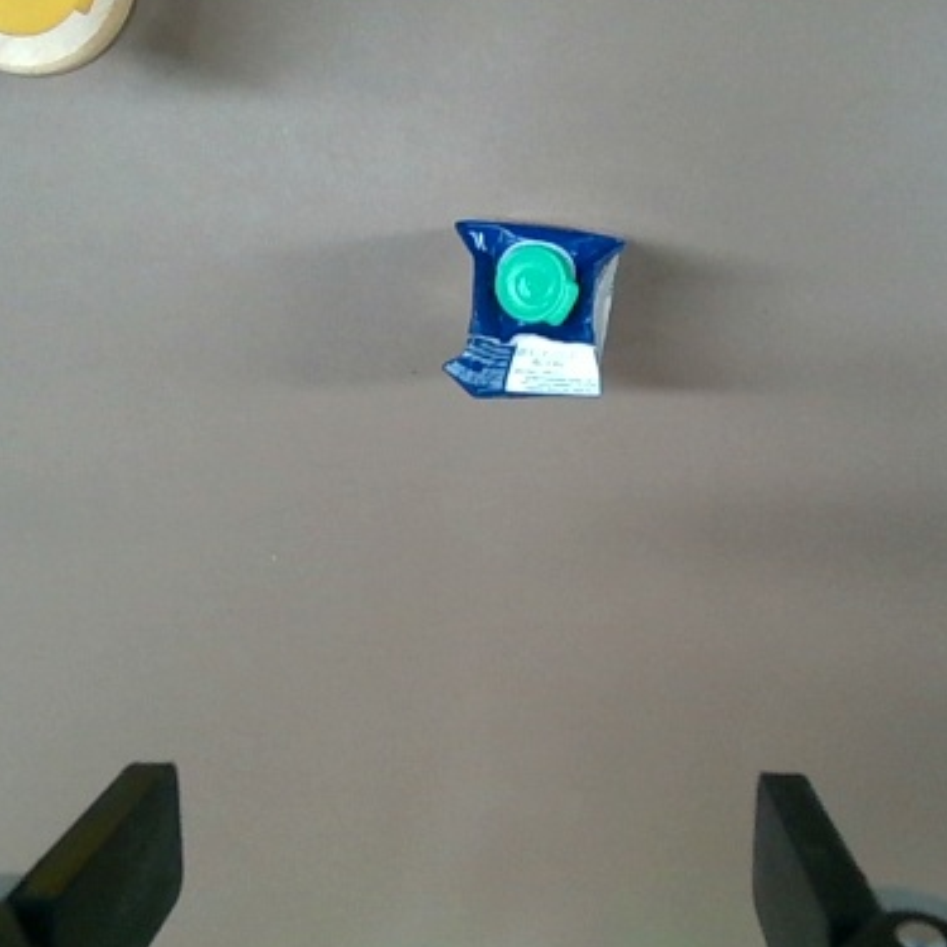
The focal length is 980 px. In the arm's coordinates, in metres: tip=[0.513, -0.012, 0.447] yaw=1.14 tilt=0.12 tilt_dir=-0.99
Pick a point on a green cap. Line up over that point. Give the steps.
Green cap: pixel (536, 289)
Where the gripper would land: (560, 420)
Gap right in the picture ≈ -0.001 m
Gap up in the picture ≈ 0.084 m
Picture right, in the arm's axes = (cos(yaw), sin(yaw)) = (cos(1.14), sin(1.14)) = (0.418, 0.909)
Picture up, in the arm's axes = (-sin(yaw), cos(yaw)) = (-0.909, 0.418)
Move = gap right · picture right + gap up · picture up = -0.001 · (0.418, 0.909) + 0.084 · (-0.909, 0.418) = (-0.077, 0.034) m
Goal = tip + move = (0.513, -0.012) + (-0.077, 0.034) = (0.436, 0.022) m
Distance to move = √((-0.077)² + 0.034²) = 0.084 m
Lined up before moving (within 0.02 m)? 0.084 ≥ 0.02, so no
